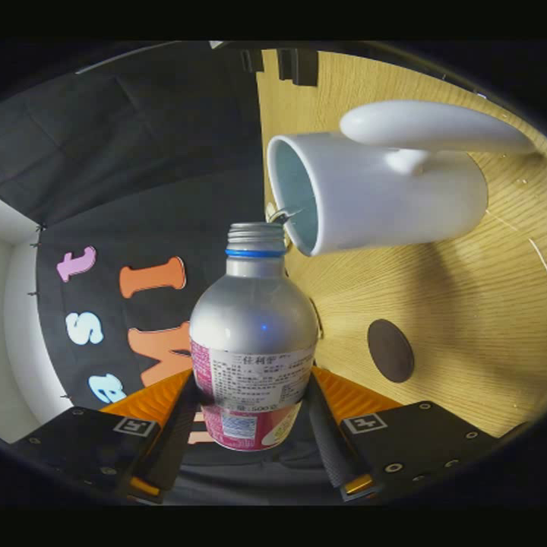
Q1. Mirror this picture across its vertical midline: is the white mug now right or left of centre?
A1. left

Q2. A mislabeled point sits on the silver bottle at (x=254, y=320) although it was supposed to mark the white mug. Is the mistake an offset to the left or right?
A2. left

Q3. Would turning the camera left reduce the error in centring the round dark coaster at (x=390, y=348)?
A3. no

